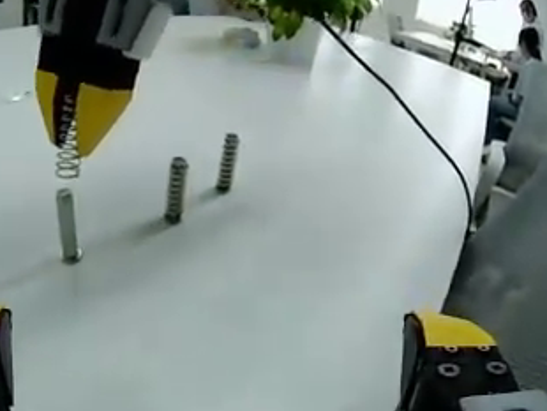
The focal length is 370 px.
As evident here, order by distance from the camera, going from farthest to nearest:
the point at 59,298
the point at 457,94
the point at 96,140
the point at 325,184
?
the point at 457,94, the point at 325,184, the point at 59,298, the point at 96,140

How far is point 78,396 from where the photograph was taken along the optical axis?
0.166 metres

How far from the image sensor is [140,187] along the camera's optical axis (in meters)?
0.337

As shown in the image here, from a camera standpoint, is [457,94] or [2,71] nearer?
[2,71]

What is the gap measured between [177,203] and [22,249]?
13.3 centimetres

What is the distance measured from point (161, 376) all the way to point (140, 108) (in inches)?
15.75

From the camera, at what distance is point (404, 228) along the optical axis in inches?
14.88

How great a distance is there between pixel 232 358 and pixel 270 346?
0.027 metres

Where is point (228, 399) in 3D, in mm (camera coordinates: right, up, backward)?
(-21, -112, -193)

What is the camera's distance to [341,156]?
1.608 feet

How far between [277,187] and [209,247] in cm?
12.4

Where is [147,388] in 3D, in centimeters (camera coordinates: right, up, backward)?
(-6.5, -10.6, -18.4)

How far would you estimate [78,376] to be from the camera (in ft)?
0.574

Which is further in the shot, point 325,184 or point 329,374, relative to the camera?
point 325,184

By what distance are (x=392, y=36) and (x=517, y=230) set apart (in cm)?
365.3

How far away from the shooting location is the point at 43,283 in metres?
0.218

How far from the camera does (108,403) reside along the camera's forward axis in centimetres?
16.9

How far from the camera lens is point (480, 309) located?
28.4cm

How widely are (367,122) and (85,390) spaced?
0.593 metres

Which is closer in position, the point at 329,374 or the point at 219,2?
the point at 329,374

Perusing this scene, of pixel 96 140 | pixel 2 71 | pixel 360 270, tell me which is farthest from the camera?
pixel 2 71

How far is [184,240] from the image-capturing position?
11.58 inches

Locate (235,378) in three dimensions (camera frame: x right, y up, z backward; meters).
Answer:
(-0.019, -0.104, -0.206)
